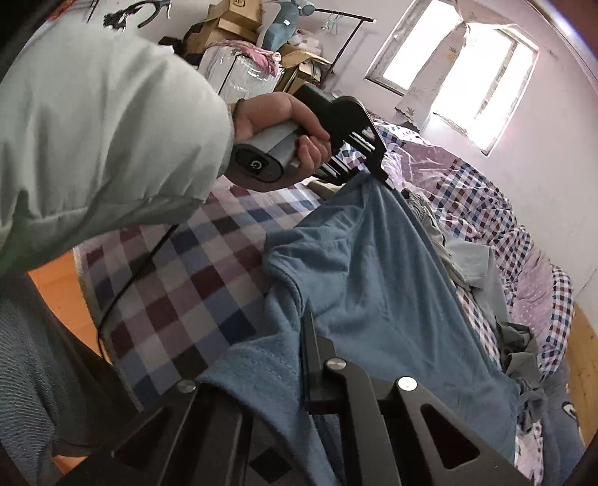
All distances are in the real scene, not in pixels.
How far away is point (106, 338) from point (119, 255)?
3.13 inches

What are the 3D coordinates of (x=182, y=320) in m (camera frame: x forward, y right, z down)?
(0.162, -0.089, 0.048)

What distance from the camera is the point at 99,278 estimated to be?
154mm

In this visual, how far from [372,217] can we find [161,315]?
24.0 cm

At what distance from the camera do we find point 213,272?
0.192 m

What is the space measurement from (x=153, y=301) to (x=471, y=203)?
99.7 centimetres

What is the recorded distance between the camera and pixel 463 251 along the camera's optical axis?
1.706ft

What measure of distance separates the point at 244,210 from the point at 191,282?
110 mm

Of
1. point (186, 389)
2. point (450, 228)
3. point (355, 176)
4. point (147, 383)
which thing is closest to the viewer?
point (186, 389)

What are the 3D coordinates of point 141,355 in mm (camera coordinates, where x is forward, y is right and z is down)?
(139, -120, 75)

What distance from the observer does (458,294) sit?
42.0 centimetres

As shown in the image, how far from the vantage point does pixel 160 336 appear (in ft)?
0.493

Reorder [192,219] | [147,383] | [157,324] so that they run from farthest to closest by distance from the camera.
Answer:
[192,219]
[157,324]
[147,383]

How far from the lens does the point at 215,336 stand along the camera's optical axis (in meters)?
0.163

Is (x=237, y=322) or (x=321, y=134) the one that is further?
(x=321, y=134)

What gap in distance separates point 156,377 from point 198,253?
115mm

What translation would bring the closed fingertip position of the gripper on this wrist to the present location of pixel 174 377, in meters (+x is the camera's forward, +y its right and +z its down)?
(0.008, -0.091, 0.051)

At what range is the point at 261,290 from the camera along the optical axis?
19.6 centimetres

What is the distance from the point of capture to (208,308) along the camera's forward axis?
17.3 cm

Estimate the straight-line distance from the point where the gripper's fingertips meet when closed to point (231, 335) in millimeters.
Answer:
66

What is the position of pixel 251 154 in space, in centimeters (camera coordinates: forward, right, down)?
(15.7, -3.3, -7.9)

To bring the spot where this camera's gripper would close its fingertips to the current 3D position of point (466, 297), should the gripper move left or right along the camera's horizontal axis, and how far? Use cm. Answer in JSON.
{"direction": "right", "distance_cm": 41.9}

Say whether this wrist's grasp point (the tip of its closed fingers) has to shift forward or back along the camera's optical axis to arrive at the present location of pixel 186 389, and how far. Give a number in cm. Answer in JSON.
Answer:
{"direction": "back", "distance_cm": 6.7}

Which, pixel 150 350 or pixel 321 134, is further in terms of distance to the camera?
pixel 321 134

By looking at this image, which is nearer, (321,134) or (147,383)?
(147,383)

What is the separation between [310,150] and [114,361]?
9.69 inches

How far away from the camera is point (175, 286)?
0.574 feet
